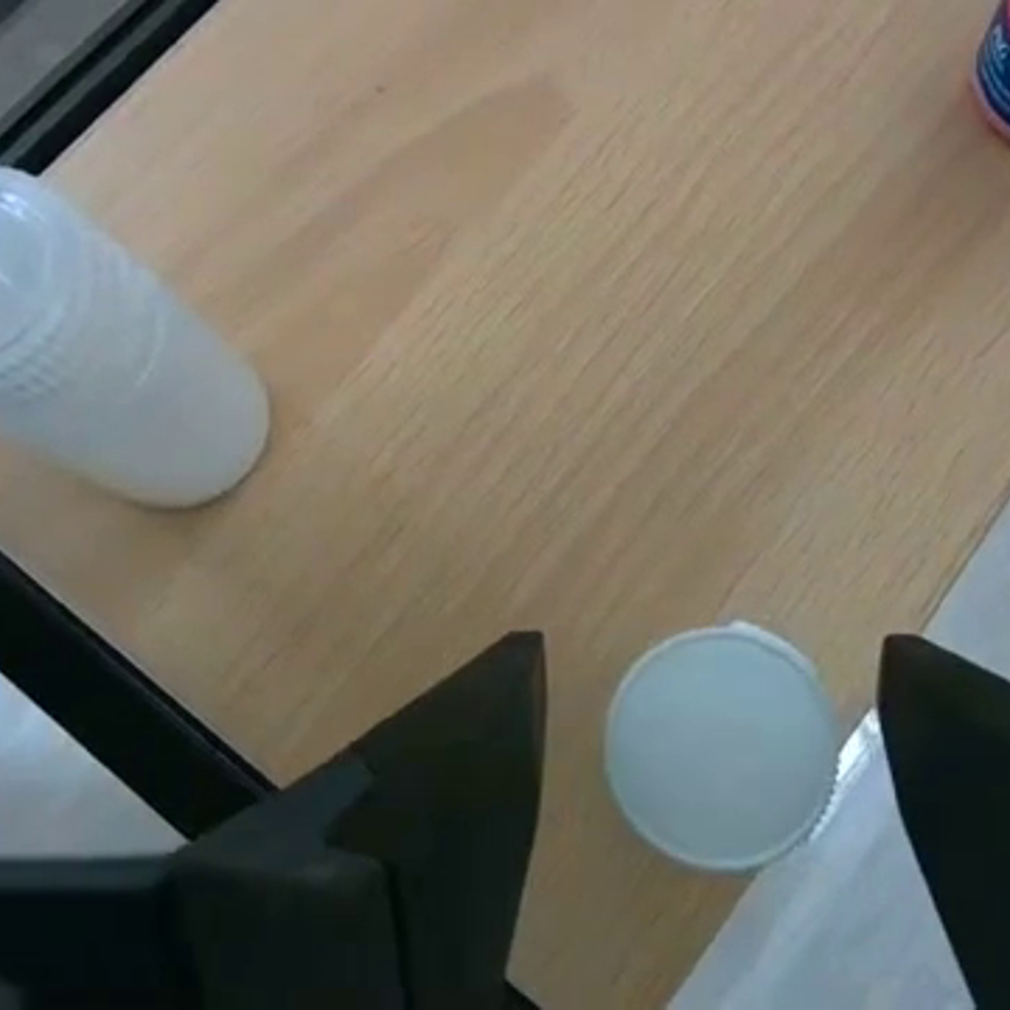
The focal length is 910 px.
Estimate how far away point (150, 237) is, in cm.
18.3
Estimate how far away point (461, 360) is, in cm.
17.7
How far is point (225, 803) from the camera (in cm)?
13.1
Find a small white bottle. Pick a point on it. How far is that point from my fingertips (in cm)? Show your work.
Where the fingertips would meet: pixel (718, 672), depth ~ 11.0 cm
Small white bottle: pixel (12, 318), depth ~ 11.8 cm
Forward = object depth - fingertip depth = 11.8 - 11.0 = 0.8 cm
Right of the fingertips ~ -9.2 cm
Down from the fingertips ~ -4.5 cm
Straight-line distance = sqrt(forward**2 + right**2 + down**2) = sqrt(0.8**2 + (-9.2)**2 + (-4.5)**2) = 10.3 cm
